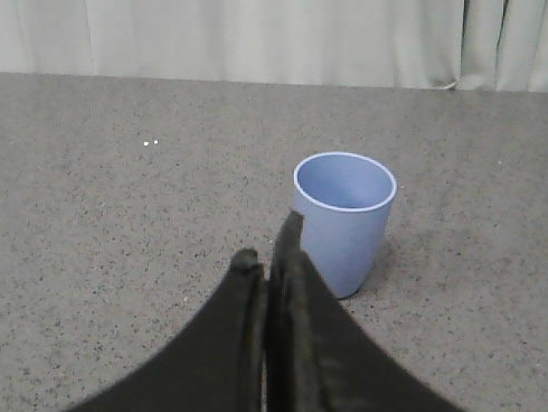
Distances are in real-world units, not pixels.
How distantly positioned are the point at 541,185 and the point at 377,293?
273 mm

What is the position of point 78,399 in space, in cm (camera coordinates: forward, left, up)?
(38.4, 13.1, -12.9)

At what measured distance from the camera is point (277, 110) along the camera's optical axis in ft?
2.386

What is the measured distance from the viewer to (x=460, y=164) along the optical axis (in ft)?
2.109

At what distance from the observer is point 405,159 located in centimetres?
64.4

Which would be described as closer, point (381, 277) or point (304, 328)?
point (304, 328)

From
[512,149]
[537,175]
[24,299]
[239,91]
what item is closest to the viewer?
[24,299]

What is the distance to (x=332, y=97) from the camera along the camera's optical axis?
765mm

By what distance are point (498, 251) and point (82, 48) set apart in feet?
1.952

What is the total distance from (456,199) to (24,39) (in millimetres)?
605

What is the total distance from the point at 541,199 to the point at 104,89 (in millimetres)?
568

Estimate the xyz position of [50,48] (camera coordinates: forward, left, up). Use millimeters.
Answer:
(757, 311, 219)

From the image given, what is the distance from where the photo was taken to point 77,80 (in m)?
0.772

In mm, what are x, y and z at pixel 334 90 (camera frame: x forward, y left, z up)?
(786, -89, 168)

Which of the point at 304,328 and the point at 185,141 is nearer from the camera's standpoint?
the point at 304,328

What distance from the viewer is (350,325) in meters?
0.091

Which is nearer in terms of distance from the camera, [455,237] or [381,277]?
[381,277]

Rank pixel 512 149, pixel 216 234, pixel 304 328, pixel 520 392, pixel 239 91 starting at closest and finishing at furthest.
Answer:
pixel 304 328 → pixel 520 392 → pixel 216 234 → pixel 512 149 → pixel 239 91

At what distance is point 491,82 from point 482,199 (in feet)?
0.967

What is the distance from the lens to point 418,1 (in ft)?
2.372

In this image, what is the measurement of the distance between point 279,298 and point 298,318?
0.017 m

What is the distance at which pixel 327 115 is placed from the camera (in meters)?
0.722

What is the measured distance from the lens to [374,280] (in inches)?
19.07
